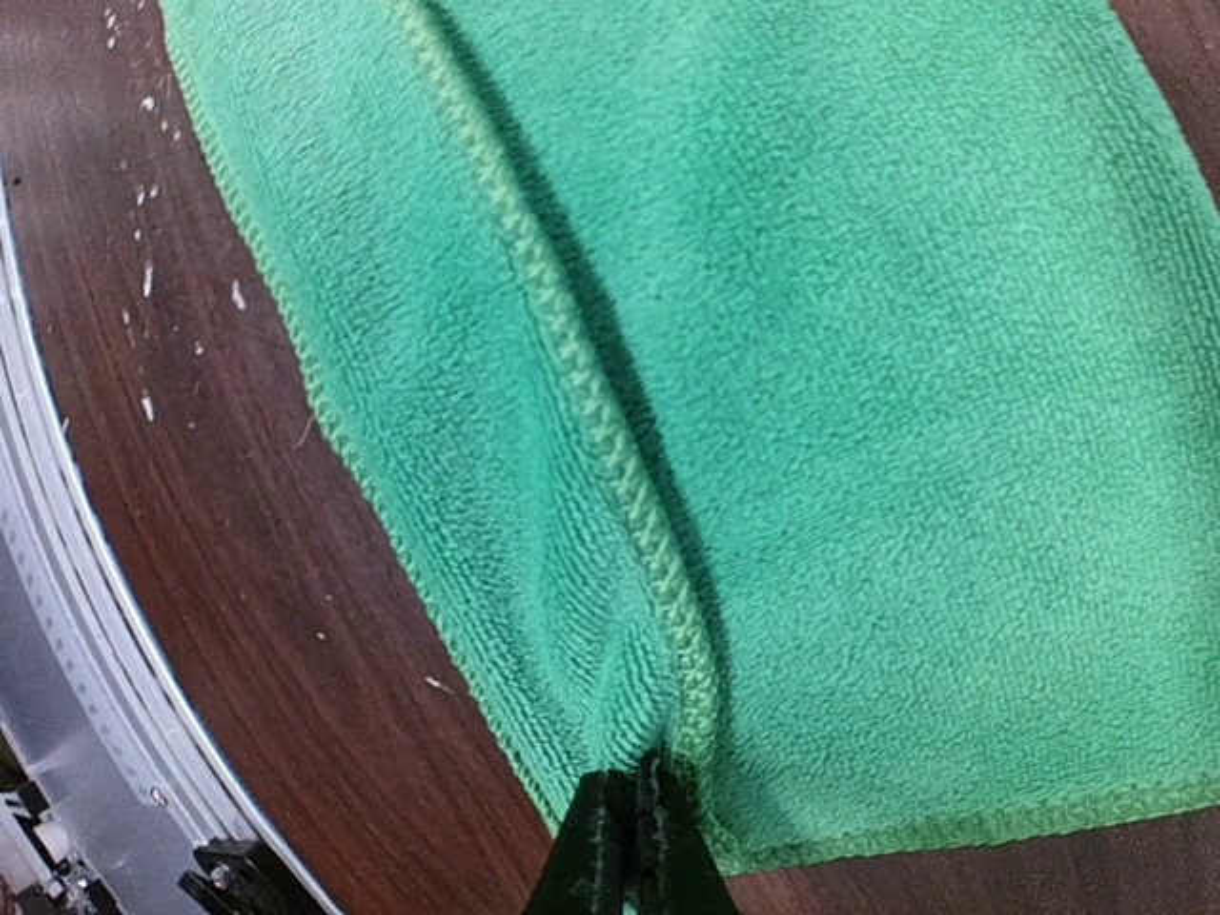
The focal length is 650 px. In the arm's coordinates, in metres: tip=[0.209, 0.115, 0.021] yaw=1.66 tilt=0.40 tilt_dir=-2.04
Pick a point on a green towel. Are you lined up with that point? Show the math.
Green towel: pixel (759, 347)
Going straight down, the gripper lands at: (650, 761)
Gap right in the image ~ 0.015 m
Gap up in the image ~ 0.069 m
Image right, in the arm's axes = (cos(yaw), sin(yaw)) = (cos(1.66), sin(1.66)) = (-0.089, 0.996)
Image up, in the arm's axes = (-sin(yaw), cos(yaw)) = (-0.996, -0.089)
Move = gap right * image right + gap up * image up = 0.015 * (-0.089, 0.996) + 0.069 * (-0.996, -0.089) = (-0.070, 0.009) m
New position = tip + move = (0.209, 0.115) + (-0.070, 0.009) = (0.139, 0.124) m
Length of the move = sqrt((-0.070)**2 + 0.009**2) = 0.071 m
Lined up (within 0.02 m)? 0.071 >= 0.02, so no
